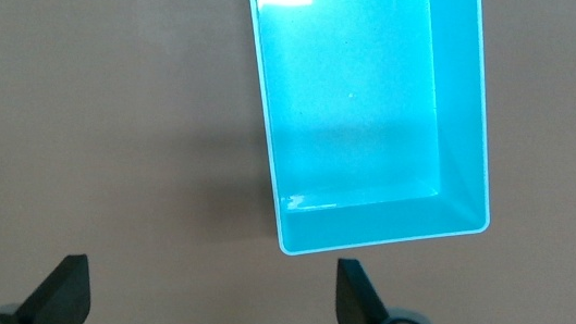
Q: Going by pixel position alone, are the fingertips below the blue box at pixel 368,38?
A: yes
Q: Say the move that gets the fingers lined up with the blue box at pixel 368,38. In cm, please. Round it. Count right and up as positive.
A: [18, 11]
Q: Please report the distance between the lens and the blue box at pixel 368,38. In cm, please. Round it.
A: 55
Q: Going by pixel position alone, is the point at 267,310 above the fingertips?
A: no
